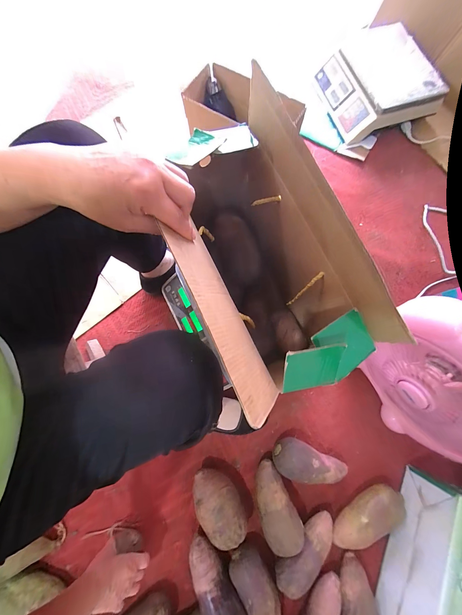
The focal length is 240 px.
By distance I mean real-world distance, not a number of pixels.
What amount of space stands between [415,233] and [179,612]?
1165mm

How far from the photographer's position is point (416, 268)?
712mm

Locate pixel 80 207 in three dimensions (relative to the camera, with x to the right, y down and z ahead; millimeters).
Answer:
(-133, -88, 207)

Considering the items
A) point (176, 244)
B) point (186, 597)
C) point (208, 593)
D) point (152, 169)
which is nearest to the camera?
point (152, 169)

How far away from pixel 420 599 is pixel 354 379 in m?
0.404

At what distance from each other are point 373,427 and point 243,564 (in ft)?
1.400

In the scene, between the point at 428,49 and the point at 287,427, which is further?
the point at 428,49

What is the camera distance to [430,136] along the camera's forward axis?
82.2cm

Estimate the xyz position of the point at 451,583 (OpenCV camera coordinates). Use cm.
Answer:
(39.8, 49.9, 42.3)

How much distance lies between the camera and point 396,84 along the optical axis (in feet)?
2.739

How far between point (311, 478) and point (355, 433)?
17.6 cm

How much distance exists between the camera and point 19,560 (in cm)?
50.2

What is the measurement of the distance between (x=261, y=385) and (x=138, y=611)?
0.649 meters

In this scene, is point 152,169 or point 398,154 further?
point 398,154

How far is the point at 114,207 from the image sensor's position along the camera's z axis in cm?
20.4

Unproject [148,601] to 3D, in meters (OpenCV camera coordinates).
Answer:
(-0.175, 0.625, 0.496)

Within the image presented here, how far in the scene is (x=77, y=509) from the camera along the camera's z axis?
56.3cm

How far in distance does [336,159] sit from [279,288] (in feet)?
1.979

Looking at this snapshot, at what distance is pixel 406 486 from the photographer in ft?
1.843

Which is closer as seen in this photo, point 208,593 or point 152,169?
point 152,169

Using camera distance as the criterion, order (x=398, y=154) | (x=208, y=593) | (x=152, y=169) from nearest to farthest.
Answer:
(x=152, y=169) → (x=208, y=593) → (x=398, y=154)

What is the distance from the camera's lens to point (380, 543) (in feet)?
1.841

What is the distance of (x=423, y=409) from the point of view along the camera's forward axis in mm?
463
